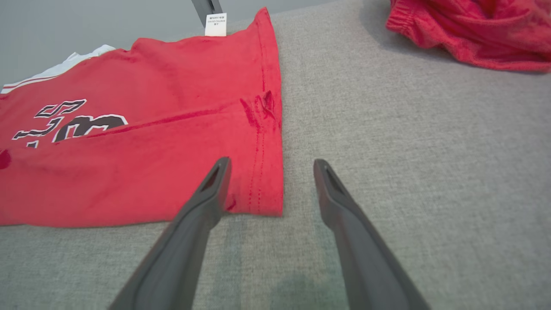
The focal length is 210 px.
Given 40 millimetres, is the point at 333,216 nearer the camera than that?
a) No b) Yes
a
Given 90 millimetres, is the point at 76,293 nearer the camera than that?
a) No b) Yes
a
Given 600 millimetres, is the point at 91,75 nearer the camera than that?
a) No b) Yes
b
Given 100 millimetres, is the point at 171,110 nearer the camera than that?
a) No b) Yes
a
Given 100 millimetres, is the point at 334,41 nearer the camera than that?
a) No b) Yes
a
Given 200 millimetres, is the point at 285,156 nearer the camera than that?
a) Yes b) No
a
